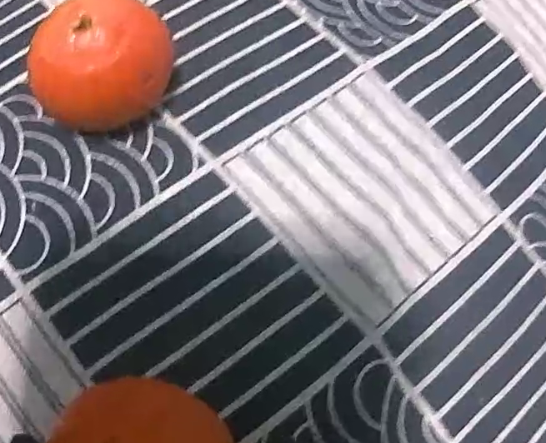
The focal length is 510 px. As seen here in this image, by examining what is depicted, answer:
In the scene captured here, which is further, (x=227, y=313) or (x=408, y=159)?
(x=408, y=159)

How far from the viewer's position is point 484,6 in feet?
0.68

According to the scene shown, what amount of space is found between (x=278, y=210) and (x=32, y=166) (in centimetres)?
8.1

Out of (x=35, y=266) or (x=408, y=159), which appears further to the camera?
(x=408, y=159)

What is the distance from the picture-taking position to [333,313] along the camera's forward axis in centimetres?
15.0

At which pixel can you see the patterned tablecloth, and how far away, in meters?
(343, 216), 0.164 meters

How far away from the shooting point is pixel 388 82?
0.19 metres

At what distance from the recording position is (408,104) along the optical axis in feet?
0.61

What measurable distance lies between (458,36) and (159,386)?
0.605 ft

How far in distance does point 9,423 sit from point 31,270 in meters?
0.05

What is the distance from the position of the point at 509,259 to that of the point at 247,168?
0.10m

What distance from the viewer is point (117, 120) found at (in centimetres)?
14.9

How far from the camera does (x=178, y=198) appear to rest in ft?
0.52

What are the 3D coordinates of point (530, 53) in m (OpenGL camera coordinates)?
(0.119, 0.080, -0.205)

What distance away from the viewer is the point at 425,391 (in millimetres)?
143

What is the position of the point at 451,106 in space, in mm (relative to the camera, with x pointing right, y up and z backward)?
(70, 46, -189)

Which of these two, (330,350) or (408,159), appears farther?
(408,159)

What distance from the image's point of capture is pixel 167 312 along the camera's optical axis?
0.468 ft
